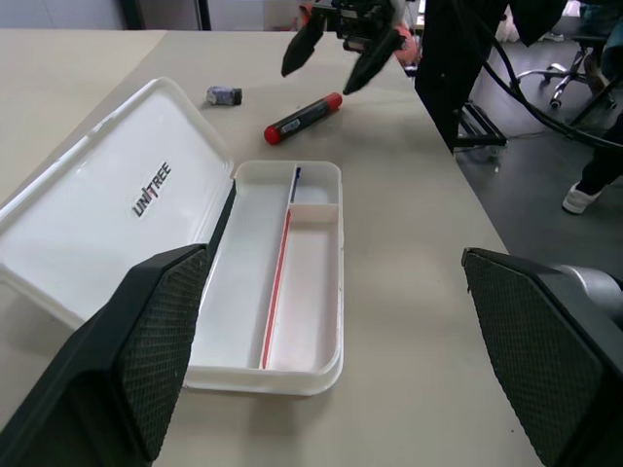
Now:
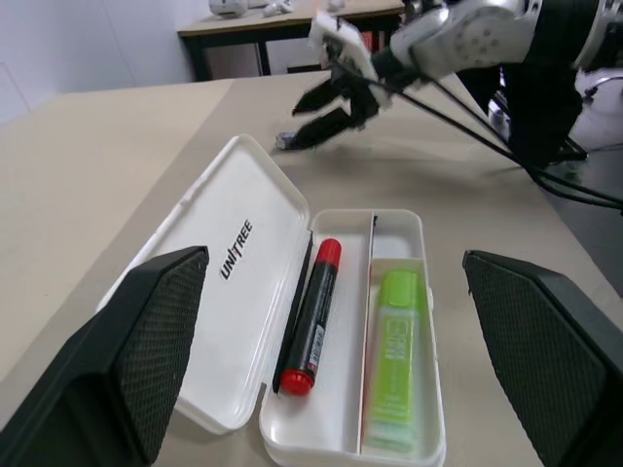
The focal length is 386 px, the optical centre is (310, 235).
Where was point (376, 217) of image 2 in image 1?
[299, 169]
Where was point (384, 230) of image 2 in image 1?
[306, 181]
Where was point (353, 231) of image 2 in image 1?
[277, 182]
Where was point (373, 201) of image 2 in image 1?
[297, 156]
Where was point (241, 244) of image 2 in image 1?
[158, 185]
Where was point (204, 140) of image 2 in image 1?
[131, 89]
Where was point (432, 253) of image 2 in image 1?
[347, 203]
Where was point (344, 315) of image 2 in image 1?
[260, 255]
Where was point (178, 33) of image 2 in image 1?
out of view
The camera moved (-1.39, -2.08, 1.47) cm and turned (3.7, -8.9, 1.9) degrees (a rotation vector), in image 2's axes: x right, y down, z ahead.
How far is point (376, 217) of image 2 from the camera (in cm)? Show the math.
Match in image 1: (299, 169)
Lens distortion: small
Corrected for the turn = (299, 169) rotated by (-3.7, 8.9, -1.9) degrees = (357, 193)
Disparity in y = 193 - 217 = -24 px
Pixels from centre = 193 - 235 = -42 px
Depth = (focal length · move down - pixels from centre · move ahead) / disparity = (386 · (-2.08) - (-42) · 1.47) / (-24) = (-802.88 - (-61.74)) / (-24) = -741.14 / (-24) = 30.9 cm
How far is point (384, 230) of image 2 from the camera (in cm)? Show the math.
Match in image 1: (306, 181)
Lens distortion: small
Corrected for the turn = (306, 181) rotated by (-3.7, 8.9, -1.9) degrees = (365, 205)
Disparity in y = 205 - 230 = -25 px
Pixels from centre = 205 - 235 = -30 px
Depth = (focal length · move down - pixels from centre · move ahead) / disparity = (386 · (-2.08) - (-30) · 1.47) / (-25) = (-802.88 - (-44.1)) / (-25) = -758.78 / (-25) = 30.4 cm
